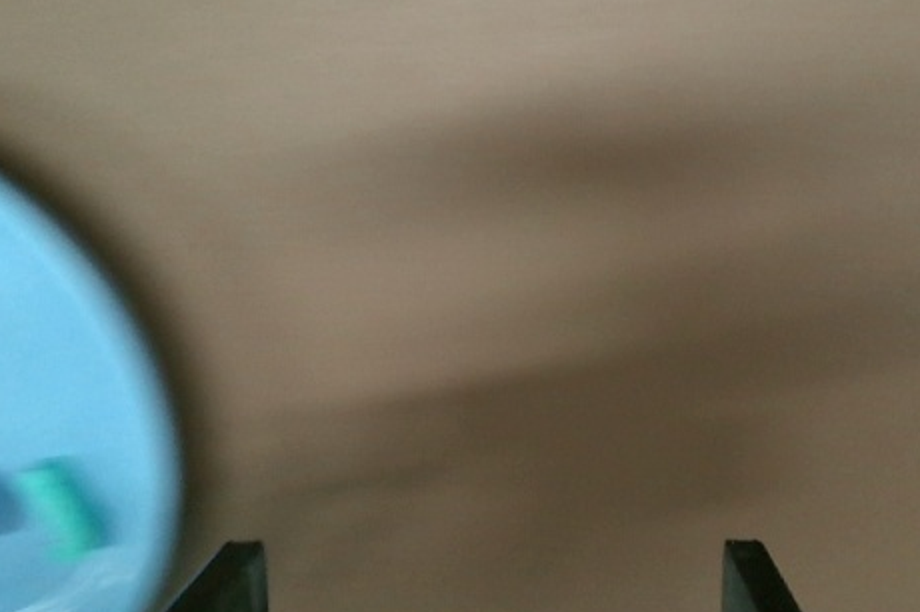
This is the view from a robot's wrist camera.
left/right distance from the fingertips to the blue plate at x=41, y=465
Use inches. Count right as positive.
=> -5.7
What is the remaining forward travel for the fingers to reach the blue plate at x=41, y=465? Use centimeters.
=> 7.0
